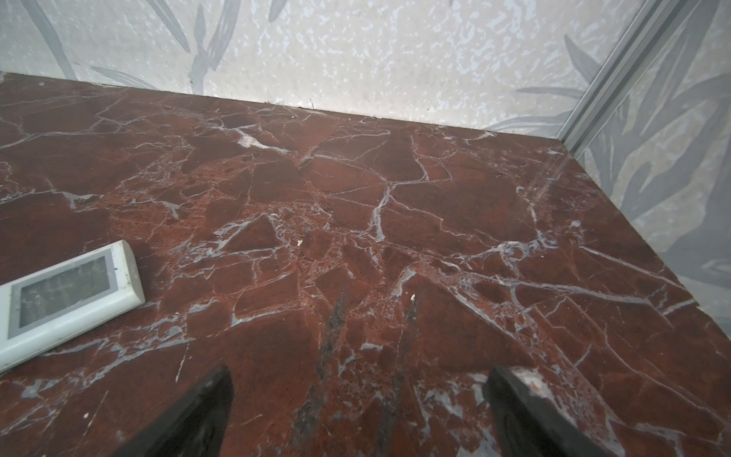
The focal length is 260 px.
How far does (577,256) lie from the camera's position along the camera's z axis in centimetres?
24.0

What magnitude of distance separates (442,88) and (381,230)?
0.919 feet

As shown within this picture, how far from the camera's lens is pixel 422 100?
0.41 metres

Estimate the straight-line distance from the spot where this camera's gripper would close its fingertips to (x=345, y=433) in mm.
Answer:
71

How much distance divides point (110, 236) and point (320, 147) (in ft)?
0.71

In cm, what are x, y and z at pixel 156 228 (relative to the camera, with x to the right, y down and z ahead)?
(-16.9, -0.2, 21.8)

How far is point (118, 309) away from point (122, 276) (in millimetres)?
20

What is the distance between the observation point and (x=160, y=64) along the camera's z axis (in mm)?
398

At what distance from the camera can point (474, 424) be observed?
0.15m

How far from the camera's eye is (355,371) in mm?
160

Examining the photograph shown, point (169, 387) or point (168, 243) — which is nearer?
point (169, 387)

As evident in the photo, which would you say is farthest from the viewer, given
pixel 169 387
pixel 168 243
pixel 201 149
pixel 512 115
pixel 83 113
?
pixel 512 115

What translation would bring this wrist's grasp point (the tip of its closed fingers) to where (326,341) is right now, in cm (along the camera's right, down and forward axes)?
(-1.9, 1.8, 7.7)

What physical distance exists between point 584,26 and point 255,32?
44.0 centimetres

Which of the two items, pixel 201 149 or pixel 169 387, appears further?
pixel 201 149

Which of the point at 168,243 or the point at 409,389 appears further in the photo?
the point at 168,243

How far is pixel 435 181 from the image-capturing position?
29.5 centimetres

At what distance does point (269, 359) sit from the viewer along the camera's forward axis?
16.1cm

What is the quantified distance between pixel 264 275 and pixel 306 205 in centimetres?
8.0

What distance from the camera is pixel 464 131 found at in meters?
0.38

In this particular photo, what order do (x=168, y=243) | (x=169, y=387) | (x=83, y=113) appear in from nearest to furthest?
1. (x=169, y=387)
2. (x=168, y=243)
3. (x=83, y=113)

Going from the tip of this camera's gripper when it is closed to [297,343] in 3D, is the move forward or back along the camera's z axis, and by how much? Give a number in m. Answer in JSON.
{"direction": "forward", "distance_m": 0.074}

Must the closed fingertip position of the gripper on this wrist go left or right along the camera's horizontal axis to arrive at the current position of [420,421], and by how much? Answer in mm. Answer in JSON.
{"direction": "right", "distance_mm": 38}

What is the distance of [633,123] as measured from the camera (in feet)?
1.11

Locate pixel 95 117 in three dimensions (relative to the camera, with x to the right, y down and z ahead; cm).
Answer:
(-32.6, -13.3, 32.2)

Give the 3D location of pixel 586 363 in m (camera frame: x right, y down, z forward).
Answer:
(0.159, 0.086, 0.176)

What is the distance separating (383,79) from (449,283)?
316 millimetres
